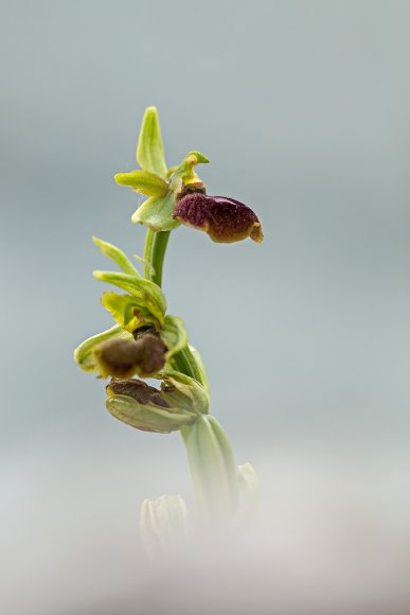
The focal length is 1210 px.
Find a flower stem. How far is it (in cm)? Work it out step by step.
Pixel: (206, 426)
Edge pixels: (148, 229), (225, 520)
Apparent span = √((225 − 148)² + (520 − 229)²) = 301 px
True span ≈ 4.0 cm
Depth = focal length × true span ÷ apparent span = 1210 × 4.0 ÷ 301 = 16.1 cm
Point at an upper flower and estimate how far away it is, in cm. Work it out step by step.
Pixel: (182, 193)
Edge pixels: (137, 157), (260, 242)
Apparent span = √((260 − 137)² + (242 − 157)²) = 150 px
True span ≈ 2.0 cm
Depth = focal length × true span ÷ apparent span = 1210 × 2.0 ÷ 150 = 16.1 cm
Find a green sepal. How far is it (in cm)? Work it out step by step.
Pixel: (148, 415)
Edge pixels: (106, 406), (193, 422)
Apparent span = √((193 − 106)² + (422 − 406)²) = 88 px
True span ≈ 1.2 cm
Depth = focal length × true span ÷ apparent span = 1210 × 1.2 ÷ 88 = 16.5 cm
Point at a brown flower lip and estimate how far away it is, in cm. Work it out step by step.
Pixel: (218, 217)
Edge pixels: (176, 204), (261, 230)
Apparent span = √((261 − 176)² + (230 − 204)²) = 89 px
True span ≈ 1.2 cm
Depth = focal length × true span ÷ apparent span = 1210 × 1.2 ÷ 89 = 16.3 cm
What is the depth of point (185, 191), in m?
0.167
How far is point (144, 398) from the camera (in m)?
0.163
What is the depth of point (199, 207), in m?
0.162
